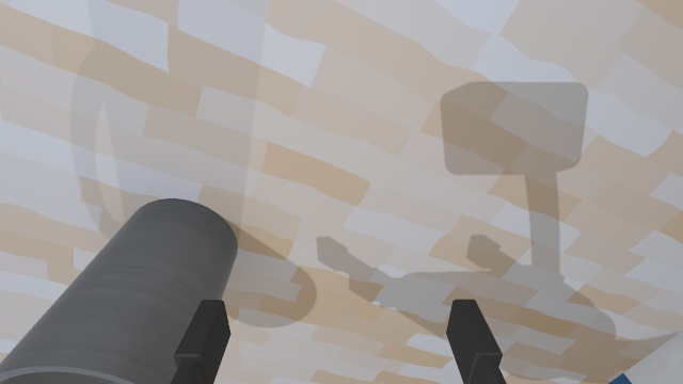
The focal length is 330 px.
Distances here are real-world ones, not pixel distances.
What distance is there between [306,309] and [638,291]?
0.251m

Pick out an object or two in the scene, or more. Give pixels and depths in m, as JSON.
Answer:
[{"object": "mug", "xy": [130, 301], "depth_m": 0.126}]

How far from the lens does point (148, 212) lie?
175 millimetres

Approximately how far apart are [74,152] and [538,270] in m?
0.295

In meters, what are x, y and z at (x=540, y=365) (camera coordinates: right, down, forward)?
(0.177, 0.155, 0.291)

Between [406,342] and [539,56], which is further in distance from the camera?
[406,342]

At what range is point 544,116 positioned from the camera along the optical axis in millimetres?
173

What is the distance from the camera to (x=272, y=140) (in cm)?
17.2

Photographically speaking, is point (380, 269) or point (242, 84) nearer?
point (242, 84)

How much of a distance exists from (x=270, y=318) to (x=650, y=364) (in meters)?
1.902

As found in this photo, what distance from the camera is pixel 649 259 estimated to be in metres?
0.230

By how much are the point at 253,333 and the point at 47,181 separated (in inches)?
6.44

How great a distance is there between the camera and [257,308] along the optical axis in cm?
23.6

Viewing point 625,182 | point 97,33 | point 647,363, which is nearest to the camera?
point 97,33

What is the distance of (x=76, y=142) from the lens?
6.59 inches

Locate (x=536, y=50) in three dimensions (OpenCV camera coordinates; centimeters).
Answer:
(9.3, -6.8, 15.6)

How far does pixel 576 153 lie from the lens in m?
0.185

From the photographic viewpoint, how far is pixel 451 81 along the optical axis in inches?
6.34
